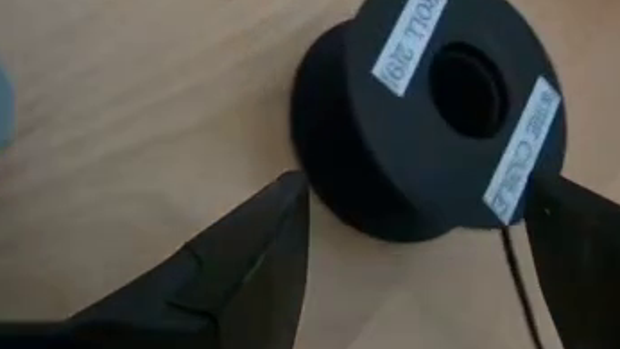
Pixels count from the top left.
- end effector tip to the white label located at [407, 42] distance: 4.5 cm
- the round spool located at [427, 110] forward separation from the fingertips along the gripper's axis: 3.2 cm
